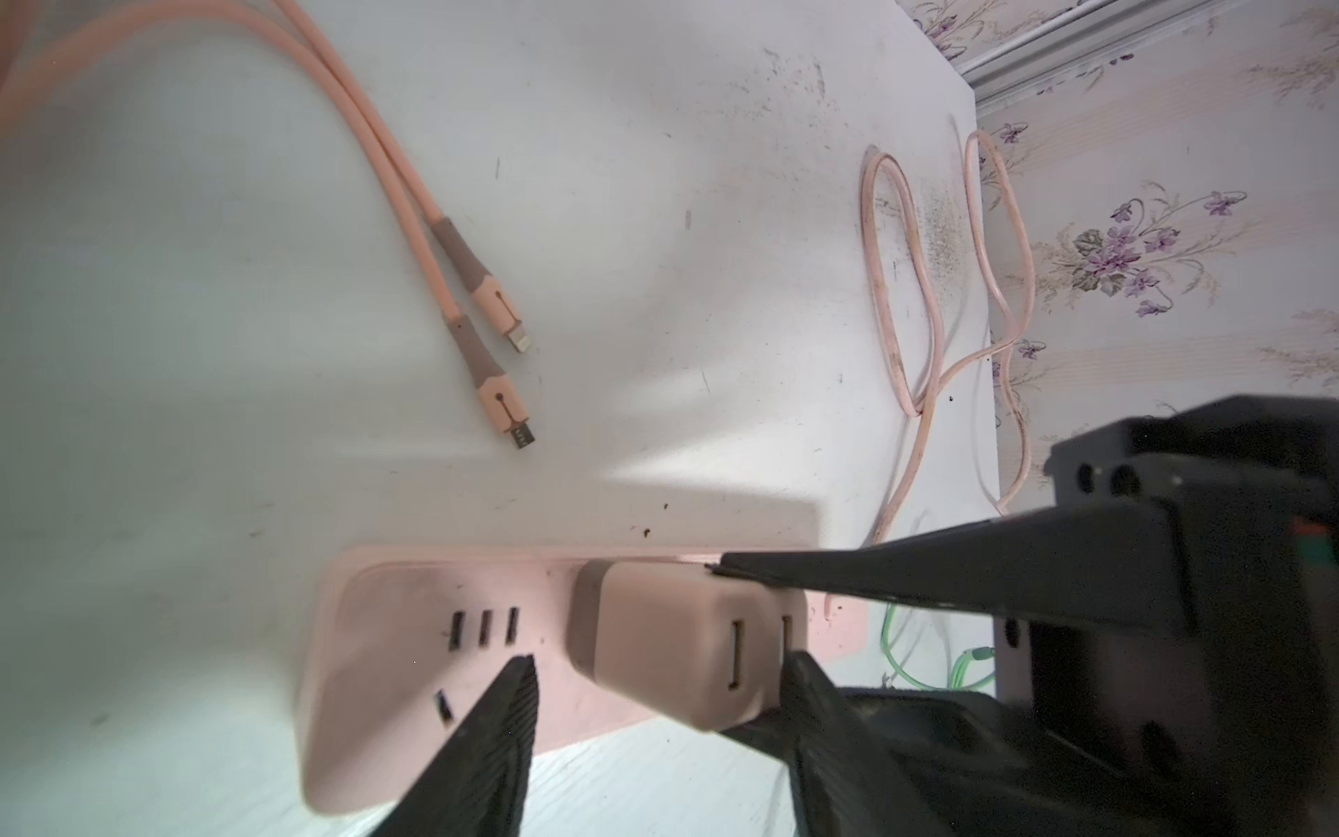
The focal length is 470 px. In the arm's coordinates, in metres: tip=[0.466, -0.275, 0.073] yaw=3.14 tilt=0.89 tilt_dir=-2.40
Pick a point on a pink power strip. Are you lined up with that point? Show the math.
Pink power strip: pixel (425, 614)
Going straight down, the gripper lands at: (658, 676)
Gap right in the picture ~ -0.035 m
Gap up in the picture ~ 0.011 m
Picture right, in the arm's axes = (cos(yaw), sin(yaw)) = (cos(3.14), sin(3.14)) = (-1.000, 0.002)
Picture up, in the arm's axes = (-sin(yaw), cos(yaw)) = (-0.002, -1.000)
Move = gap right * picture right + gap up * picture up = -0.035 * (-1.000, 0.002) + 0.011 * (-0.002, -1.000) = (0.035, -0.011) m
Target = tip + move = (0.466, -0.275) + (0.035, -0.011) = (0.501, -0.286) m
Length of the move = sqrt(0.035**2 + (-0.011)**2) = 0.037 m
Lined up (within 0.02 m)? 0.037 >= 0.02, so no
